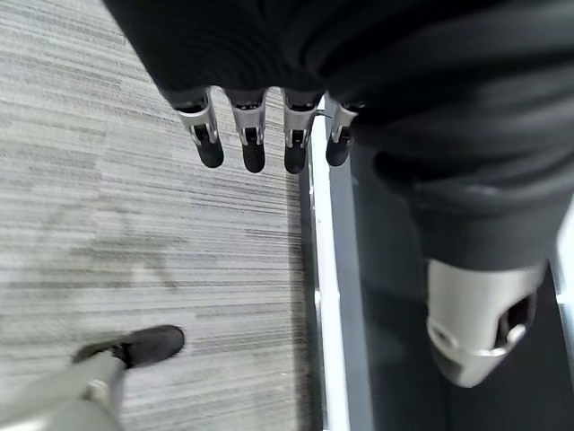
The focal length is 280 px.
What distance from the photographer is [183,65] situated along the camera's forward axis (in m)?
0.070

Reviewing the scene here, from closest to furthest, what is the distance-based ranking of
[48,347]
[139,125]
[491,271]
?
1. [491,271]
2. [48,347]
3. [139,125]

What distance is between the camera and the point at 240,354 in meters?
0.636

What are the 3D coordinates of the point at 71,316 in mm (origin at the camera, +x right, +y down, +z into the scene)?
(-409, 155, 514)

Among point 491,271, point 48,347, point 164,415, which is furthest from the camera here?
point 164,415

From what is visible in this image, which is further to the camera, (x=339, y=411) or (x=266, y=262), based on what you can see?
(x=266, y=262)

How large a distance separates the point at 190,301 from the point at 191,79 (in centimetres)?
60.0

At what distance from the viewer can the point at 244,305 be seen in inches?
25.97

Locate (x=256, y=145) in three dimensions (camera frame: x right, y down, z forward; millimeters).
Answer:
(-24, -55, 179)

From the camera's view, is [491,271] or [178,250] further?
[178,250]

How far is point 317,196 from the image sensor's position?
62.9 centimetres

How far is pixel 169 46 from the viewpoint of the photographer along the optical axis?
0.064 m

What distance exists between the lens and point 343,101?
66 millimetres

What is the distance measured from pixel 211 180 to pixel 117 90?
0.884ft

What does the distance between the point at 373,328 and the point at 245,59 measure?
0.648 meters

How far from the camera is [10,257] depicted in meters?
0.489

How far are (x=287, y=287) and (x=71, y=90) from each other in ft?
2.080

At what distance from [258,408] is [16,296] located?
513 millimetres

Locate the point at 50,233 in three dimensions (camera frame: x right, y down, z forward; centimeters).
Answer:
(-45.2, 0.4, 52.1)

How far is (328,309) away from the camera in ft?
1.918

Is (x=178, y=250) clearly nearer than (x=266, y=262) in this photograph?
Yes

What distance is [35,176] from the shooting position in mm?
525

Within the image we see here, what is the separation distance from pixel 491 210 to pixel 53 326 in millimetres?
671
